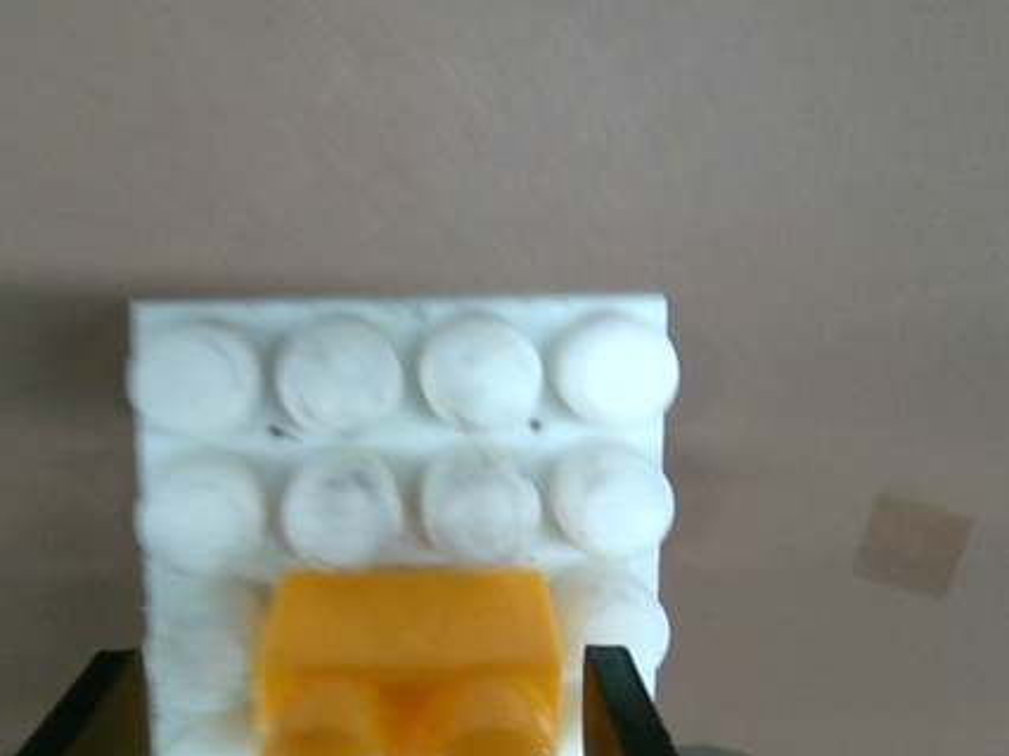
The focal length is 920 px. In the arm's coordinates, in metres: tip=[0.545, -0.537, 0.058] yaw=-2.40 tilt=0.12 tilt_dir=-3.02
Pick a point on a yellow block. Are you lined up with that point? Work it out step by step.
Yellow block: pixel (406, 688)
Where the gripper would land: (361, 609)
Offset right in the picture ≈ 0.007 m
Offset up in the picture ≈ -0.010 m
Picture right, in the arm's axes = (cos(yaw), sin(yaw)) = (cos(-2.40), sin(-2.40)) = (-0.737, -0.675)
Picture up, in the arm's axes = (-sin(yaw), cos(yaw)) = (0.675, -0.737)
Move = offset right × picture right + offset up × picture up = 0.007 × (-0.737, -0.675) + (-0.010) × (0.675, -0.737) = (-0.012, 0.003) m
Goal = tip + move = (0.545, -0.537) + (-0.012, 0.003) = (0.533, -0.534) m
Distance to move = √((-0.012)² + 0.003²) = 0.012 m
Lined up (within 0.02 m)? 0.012 < 0.02, so yes
